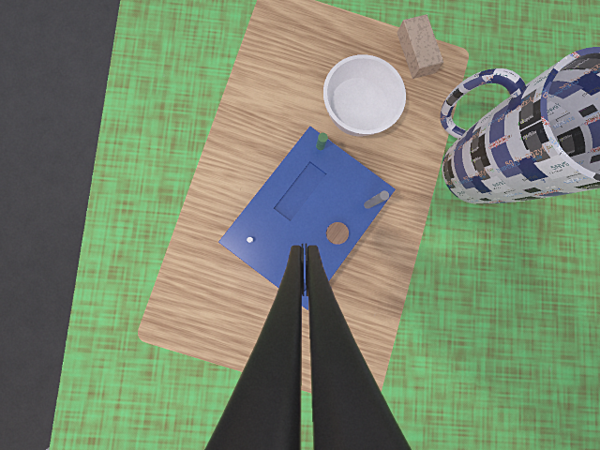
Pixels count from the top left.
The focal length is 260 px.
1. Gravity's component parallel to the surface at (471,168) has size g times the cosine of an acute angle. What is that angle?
4°.
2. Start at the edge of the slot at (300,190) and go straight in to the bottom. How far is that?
4 millimetres.
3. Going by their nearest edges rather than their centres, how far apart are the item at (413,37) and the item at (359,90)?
30 millimetres.
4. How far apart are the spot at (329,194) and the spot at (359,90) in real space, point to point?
134 millimetres.
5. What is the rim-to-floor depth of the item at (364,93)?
21 millimetres.
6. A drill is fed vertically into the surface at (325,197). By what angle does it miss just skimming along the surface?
90°.
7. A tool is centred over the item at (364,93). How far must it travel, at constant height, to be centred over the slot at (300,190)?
124 millimetres.
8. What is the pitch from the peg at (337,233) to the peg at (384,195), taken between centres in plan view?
40 millimetres.
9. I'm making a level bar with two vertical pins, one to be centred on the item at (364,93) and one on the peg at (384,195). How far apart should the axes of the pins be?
117 millimetres.
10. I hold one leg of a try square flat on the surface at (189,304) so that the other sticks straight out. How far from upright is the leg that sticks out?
0°.
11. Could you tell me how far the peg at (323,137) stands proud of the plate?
19 millimetres.
